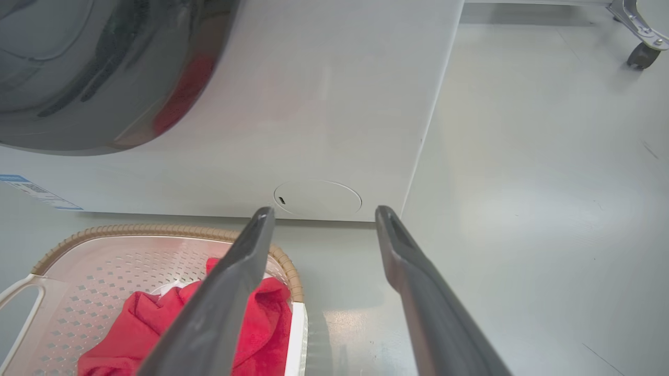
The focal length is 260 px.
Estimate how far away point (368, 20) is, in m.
0.151
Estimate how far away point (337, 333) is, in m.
0.313
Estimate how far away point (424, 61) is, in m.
0.170
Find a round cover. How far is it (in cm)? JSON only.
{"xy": [317, 200], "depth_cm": 32.5}
